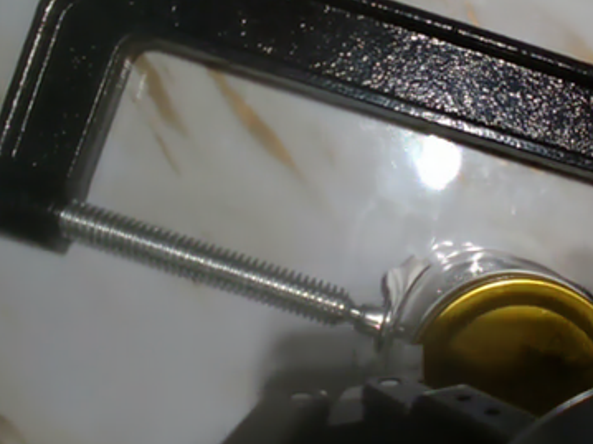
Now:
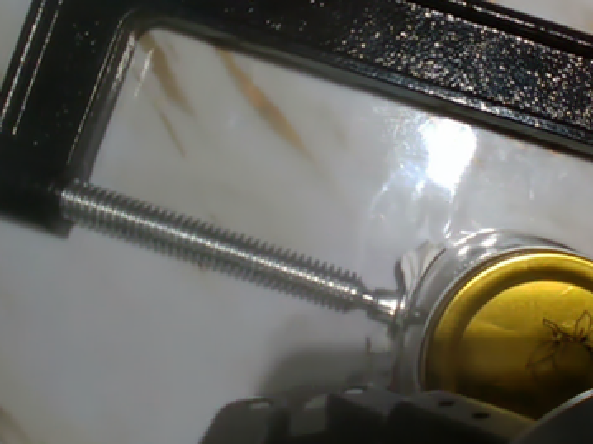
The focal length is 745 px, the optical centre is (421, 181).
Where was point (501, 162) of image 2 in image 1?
[484, 179]
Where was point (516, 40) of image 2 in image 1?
[498, 63]
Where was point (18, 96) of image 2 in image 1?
[18, 119]
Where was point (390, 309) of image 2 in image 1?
[376, 323]
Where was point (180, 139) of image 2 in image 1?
[175, 158]
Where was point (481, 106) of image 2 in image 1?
[464, 127]
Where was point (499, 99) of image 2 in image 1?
[482, 120]
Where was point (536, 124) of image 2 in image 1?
[517, 145]
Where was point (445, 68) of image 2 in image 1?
[430, 90]
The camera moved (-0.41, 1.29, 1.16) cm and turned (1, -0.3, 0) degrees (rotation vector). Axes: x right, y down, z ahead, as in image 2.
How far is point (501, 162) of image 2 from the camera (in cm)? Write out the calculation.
In image 1: (484, 179)
Lens distortion: small
Corrected for the turn = (484, 179) rotated by (-1, 0.3, 0) degrees = (488, 192)
Shift in y = 192 - 162 = 30 px
Pixels from centre = 192 - 181 = 11 px
Depth = (focal length · move down - pixels from centre · move ahead) / shift = (745 · 1.29 - 11 · 1.16) / 30 = (961.05 - 12.76) / 30 = 948.29 / 30 = 31.6 cm
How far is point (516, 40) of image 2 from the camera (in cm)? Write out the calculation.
In image 1: (498, 63)
Lens distortion: small
Corrected for the turn = (498, 63) rotated by (-1, 0.3, 0) degrees = (502, 76)
Shift in y = 76 - 40 = 36 px
Pixels from centre = 76 - 181 = -105 px
Depth = (focal length · move down - pixels from centre · move ahead) / shift = (745 · 1.29 - (-105) · 1.16) / 36 = (961.05 - (-121.8)) / 36 = 1082.85 / 36 = 30.1 cm
